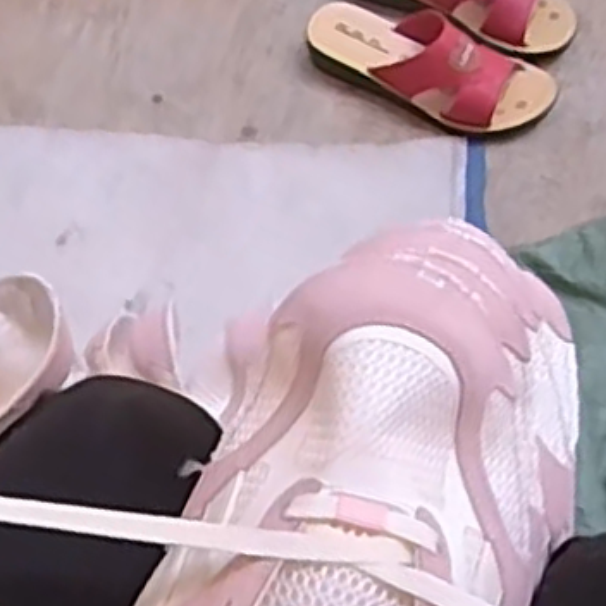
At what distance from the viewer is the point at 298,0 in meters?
1.018

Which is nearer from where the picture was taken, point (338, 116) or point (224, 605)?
point (224, 605)

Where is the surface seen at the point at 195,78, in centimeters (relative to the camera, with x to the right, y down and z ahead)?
(-10.3, -21.5, 98.3)

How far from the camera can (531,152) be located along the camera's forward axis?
93.7cm

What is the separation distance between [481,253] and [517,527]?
0.408 ft

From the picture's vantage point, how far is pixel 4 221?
920mm

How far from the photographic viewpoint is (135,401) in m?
0.424

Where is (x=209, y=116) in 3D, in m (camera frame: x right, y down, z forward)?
(-0.088, -0.175, 0.964)

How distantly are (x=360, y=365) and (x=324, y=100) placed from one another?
65.1cm

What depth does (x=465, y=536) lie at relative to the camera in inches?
13.87

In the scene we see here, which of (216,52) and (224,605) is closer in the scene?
(224,605)

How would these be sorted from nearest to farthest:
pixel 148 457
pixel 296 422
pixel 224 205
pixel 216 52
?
pixel 296 422 → pixel 148 457 → pixel 224 205 → pixel 216 52

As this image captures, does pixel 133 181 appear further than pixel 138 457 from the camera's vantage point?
Yes

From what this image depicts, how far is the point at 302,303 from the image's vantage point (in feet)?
1.199

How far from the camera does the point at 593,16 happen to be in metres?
0.998

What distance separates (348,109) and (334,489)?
664mm

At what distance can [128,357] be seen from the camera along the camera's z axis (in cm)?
70.4

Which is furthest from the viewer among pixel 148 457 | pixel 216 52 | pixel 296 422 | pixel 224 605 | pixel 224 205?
pixel 216 52

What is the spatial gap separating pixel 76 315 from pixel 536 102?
44.6 centimetres

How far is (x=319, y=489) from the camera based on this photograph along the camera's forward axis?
1.096 ft

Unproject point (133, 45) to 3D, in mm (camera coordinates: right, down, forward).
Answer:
(-165, -251, 1002)

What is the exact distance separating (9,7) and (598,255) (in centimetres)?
61.6

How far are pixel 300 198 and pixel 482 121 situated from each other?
0.173 metres
